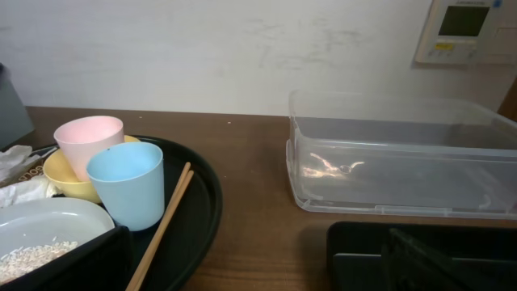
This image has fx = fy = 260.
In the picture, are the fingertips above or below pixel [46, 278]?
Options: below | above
above
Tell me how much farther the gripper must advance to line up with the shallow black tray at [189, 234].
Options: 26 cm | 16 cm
16 cm
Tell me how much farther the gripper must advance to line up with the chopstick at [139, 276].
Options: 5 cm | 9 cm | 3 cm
9 cm
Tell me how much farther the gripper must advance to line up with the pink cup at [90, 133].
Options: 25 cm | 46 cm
25 cm
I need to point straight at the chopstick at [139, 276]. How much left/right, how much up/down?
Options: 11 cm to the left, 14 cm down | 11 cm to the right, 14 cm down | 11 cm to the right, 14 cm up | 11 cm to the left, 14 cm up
11 cm to the left, 14 cm down
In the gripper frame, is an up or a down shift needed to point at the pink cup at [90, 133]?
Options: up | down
down
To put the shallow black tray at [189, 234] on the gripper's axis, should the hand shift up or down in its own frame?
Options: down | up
down
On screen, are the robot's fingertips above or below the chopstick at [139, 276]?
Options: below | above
above
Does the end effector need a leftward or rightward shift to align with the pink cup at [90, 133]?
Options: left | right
left
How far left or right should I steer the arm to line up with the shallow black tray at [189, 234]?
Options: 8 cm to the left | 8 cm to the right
8 cm to the left
